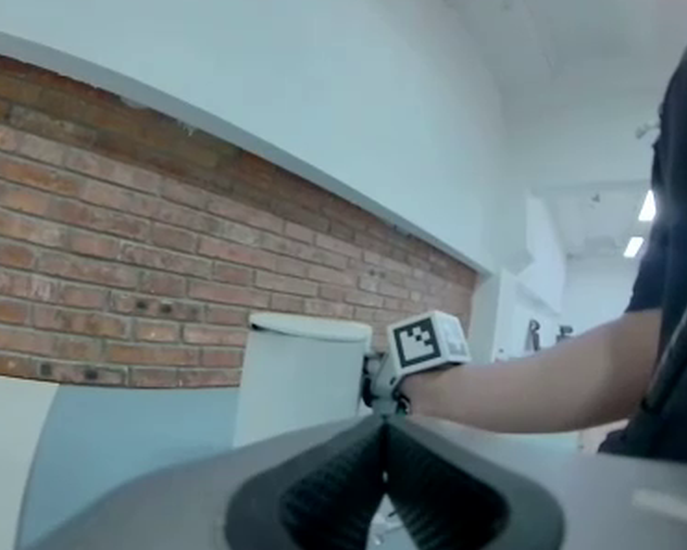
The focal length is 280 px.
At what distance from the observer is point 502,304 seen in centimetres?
181.3

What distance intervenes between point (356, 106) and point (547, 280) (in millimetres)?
3963

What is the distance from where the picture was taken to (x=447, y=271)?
1.618 meters

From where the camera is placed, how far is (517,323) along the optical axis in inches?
118.10

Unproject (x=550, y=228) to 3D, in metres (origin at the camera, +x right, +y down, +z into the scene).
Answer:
(3.227, -0.743, 3.660)

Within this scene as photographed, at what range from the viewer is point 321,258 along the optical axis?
38.52 inches

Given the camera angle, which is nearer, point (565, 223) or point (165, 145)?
point (165, 145)

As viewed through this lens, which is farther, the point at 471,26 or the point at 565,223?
the point at 565,223

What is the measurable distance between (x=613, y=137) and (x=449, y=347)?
2328mm

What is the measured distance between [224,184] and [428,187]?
851mm

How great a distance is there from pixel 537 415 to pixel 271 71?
91.5 cm

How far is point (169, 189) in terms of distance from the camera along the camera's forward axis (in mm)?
641

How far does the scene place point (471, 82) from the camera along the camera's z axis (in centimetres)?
155.0

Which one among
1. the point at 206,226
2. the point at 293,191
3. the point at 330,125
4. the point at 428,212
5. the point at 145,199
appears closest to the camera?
the point at 145,199

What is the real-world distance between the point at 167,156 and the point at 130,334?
0.448 metres

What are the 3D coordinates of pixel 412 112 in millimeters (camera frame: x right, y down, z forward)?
(288, -713, 1090)

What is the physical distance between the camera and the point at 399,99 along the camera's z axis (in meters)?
1.026

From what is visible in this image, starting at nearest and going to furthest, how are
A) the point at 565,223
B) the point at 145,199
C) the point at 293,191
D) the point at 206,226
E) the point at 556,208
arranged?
the point at 145,199
the point at 206,226
the point at 293,191
the point at 556,208
the point at 565,223

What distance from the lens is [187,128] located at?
2.144ft

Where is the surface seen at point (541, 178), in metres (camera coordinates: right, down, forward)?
(1.475, -0.737, 1.738)

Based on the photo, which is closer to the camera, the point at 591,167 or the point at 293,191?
the point at 293,191

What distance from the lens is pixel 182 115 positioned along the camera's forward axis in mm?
581

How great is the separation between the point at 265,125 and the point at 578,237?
6.260 metres
